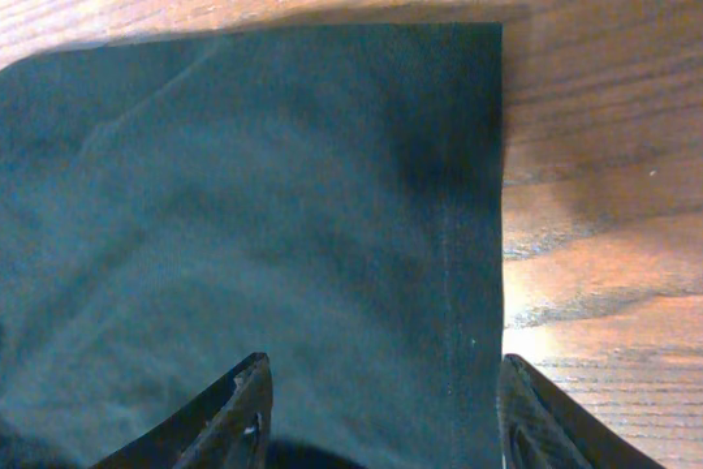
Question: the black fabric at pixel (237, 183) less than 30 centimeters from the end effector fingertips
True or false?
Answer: True

